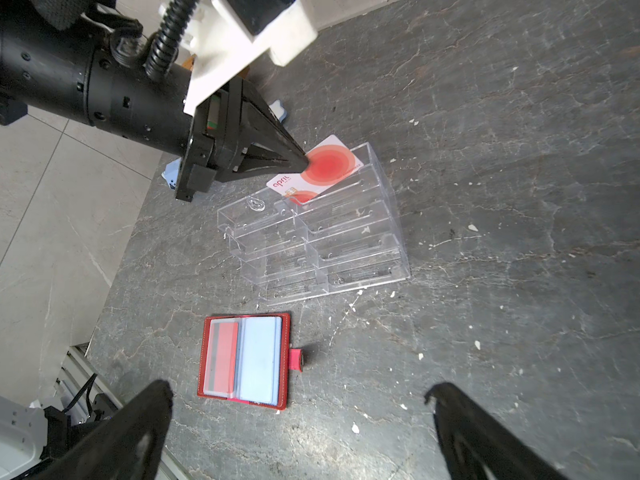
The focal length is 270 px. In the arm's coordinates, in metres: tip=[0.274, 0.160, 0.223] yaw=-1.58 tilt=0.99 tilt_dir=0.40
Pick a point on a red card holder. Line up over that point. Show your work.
Red card holder: pixel (243, 361)
Going straight down, the gripper lands at: (412, 374)
Error right in the image ≈ -0.213 m
Error up in the image ≈ 0.013 m
Image right, in the arm's axes = (cos(yaw), sin(yaw)) = (cos(-1.58), sin(-1.58)) = (-0.009, -1.000)
Image up, in the arm's axes = (-sin(yaw), cos(yaw)) = (1.000, -0.009)
Move = error right × image right + error up × image up = -0.213 × (-0.009, -1.000) + 0.013 × (1.000, -0.009) = (0.015, 0.213) m
Target = tip + move = (0.274, 0.160) + (0.015, 0.213) = (0.289, 0.373) m
Distance to move = √(0.015² + 0.213²) = 0.214 m
Already lined up (within 0.02 m)? 0.214 ≥ 0.02, so no
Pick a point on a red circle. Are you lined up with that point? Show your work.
Red circle: pixel (326, 168)
Going straight down, the gripper lands at: (412, 374)
Error right in the image ≈ -0.033 m
Error up in the image ≈ 0.170 m
Image right, in the arm's axes = (cos(yaw), sin(yaw)) = (cos(-1.58), sin(-1.58)) = (-0.009, -1.000)
Image up, in the arm's axes = (-sin(yaw), cos(yaw)) = (1.000, -0.009)
Move = error right × image right + error up × image up = -0.033 × (-0.009, -1.000) + 0.170 × (1.000, -0.009) = (0.170, 0.031) m
Target = tip + move = (0.274, 0.160) + (0.170, 0.031) = (0.444, 0.191) m
Distance to move = √(0.170² + 0.031²) = 0.173 m
Lined up (within 0.02 m)? 0.173 ≥ 0.02, so no
